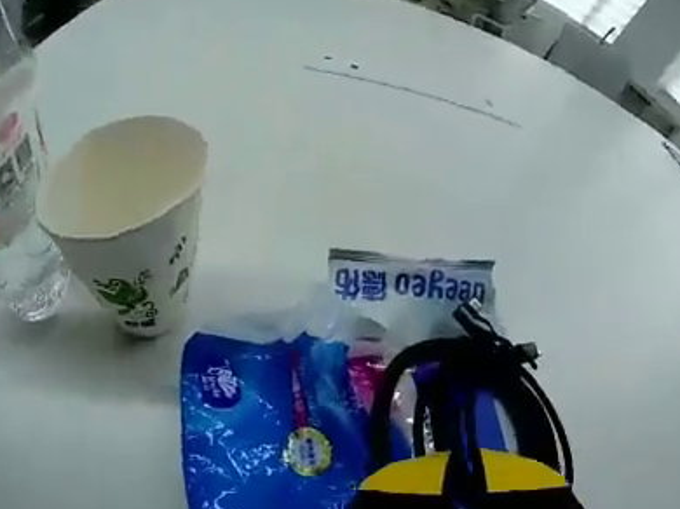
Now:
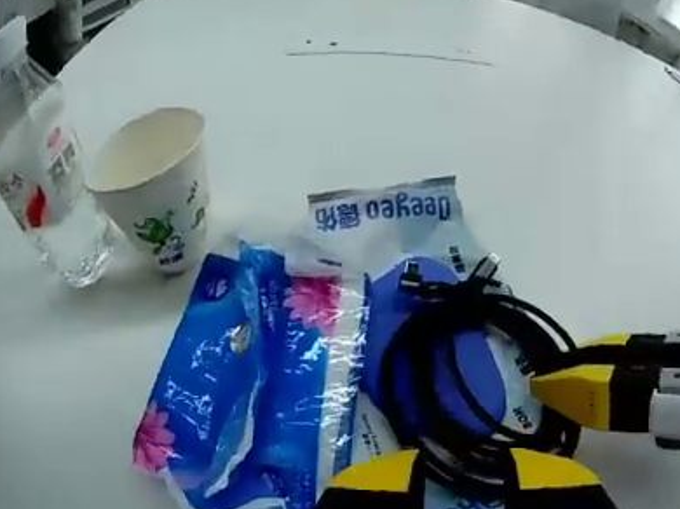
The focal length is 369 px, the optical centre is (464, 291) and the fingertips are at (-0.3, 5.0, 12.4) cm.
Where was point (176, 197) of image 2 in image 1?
[155, 256]
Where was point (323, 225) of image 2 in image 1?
[343, 290]
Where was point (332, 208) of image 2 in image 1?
[356, 271]
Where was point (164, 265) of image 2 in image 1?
[131, 327]
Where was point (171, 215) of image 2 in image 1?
[146, 277]
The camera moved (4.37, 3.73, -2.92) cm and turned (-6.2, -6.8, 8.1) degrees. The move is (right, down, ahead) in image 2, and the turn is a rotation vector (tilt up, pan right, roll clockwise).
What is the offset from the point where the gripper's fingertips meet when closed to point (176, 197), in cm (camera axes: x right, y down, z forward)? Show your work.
Same point in image 1: (155, 256)
Lens distortion: too large to triangulate
Estimated depth ≈ 13.4 cm
Right of the camera ≈ -14.0 cm
Down from the camera ≈ -4.5 cm
Offset = (right, down, depth) - fingertips = (-14.0, -4.5, 13.4) - (-0.3, 5.0, 12.4) = (-13.7, -9.5, 1.0) cm
Would closing now pinch that exact spot? no
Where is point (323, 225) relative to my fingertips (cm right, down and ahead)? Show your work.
Same point in image 1: (343, 290)
Lens distortion: too large to triangulate
Estimated depth ≈ 21.1 cm
Right of the camera ≈ -8.6 cm
Down from the camera ≈ -4.0 cm
Offset = (right, down, depth) - fingertips = (-8.6, -4.0, 21.1) - (-0.3, 5.0, 12.4) = (-8.3, -9.0, 8.7) cm
Would closing now pinch that exact spot? no
